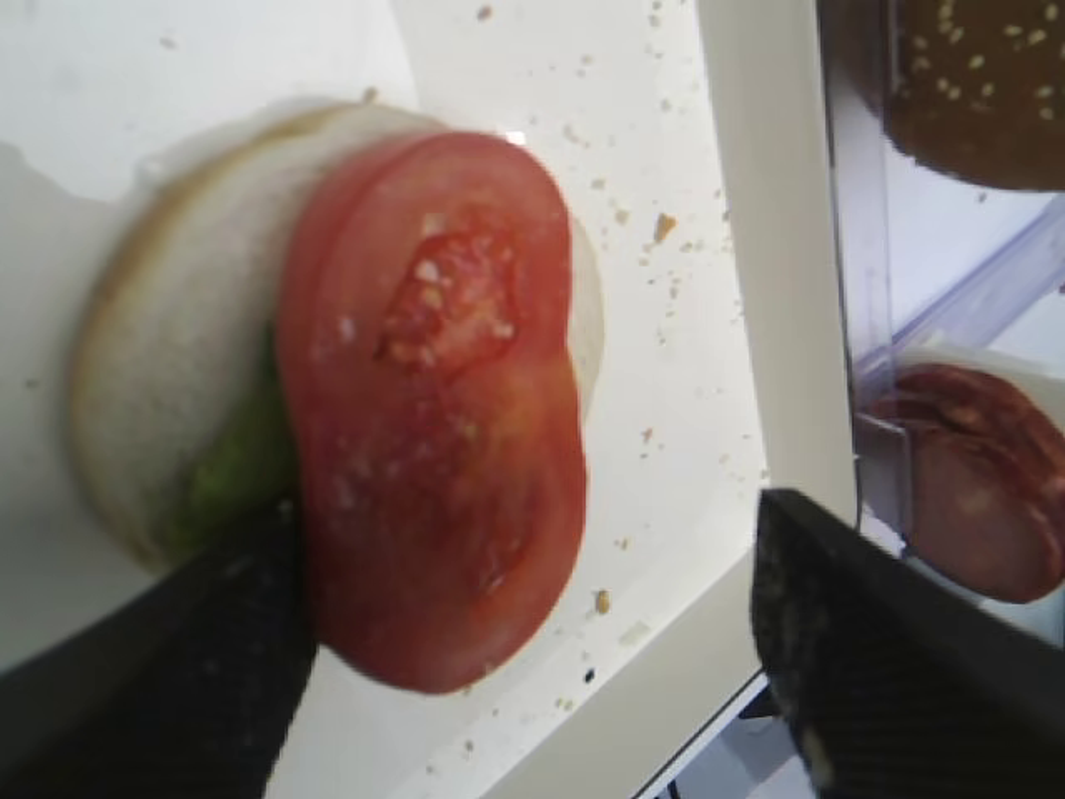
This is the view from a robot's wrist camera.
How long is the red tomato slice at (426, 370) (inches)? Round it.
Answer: approximately 3 inches
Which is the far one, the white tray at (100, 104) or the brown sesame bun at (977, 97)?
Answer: the brown sesame bun
